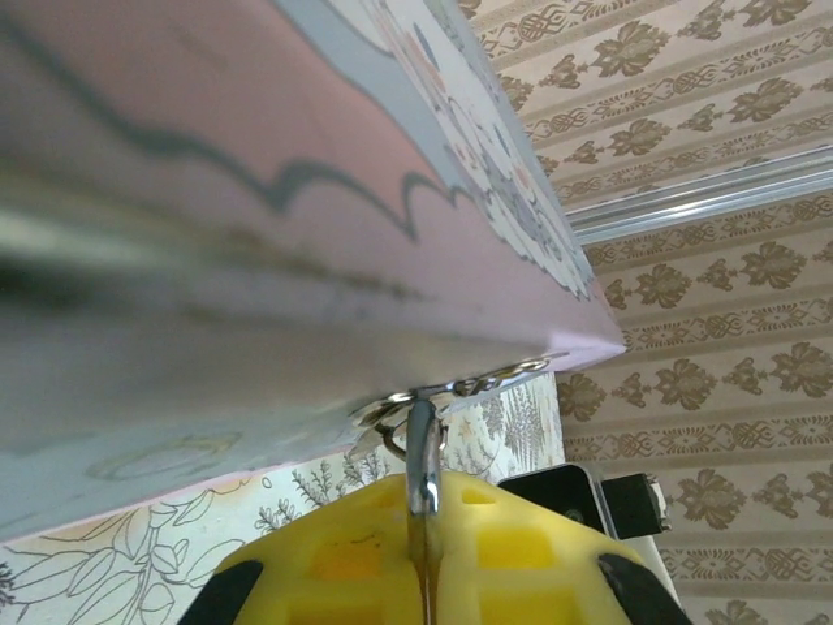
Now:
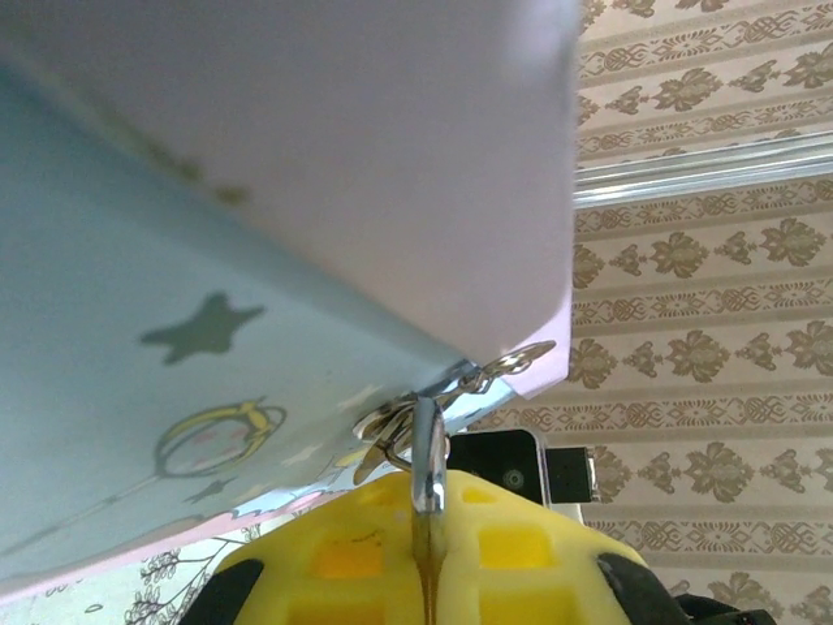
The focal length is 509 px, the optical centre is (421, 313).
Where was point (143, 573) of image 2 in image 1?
hidden
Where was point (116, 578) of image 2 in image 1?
hidden
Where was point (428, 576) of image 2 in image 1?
on the gripper
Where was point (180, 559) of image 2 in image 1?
hidden
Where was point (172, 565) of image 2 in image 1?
hidden
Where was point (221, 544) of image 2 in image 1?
hidden
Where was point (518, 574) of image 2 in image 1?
on the gripper
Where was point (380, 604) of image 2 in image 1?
on the gripper
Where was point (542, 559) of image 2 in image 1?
on the gripper
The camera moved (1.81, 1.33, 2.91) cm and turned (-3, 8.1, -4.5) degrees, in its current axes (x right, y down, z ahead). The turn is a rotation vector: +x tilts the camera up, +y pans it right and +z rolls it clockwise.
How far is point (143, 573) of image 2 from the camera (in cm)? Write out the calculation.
In image 1: hidden, so can't triangulate
Depth by eye ≈ 14.7 cm
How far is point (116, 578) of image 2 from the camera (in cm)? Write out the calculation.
In image 1: hidden, so can't triangulate
Depth by eye ≈ 13.8 cm
